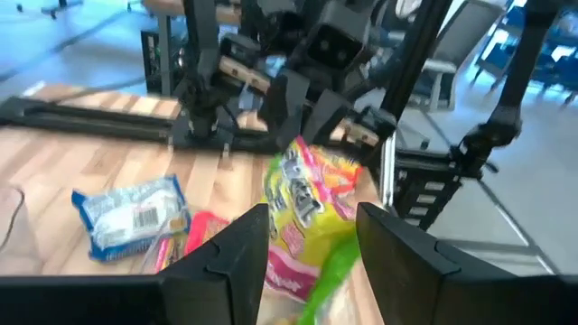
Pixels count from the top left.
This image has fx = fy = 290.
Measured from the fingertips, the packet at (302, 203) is 1.1 inches away.
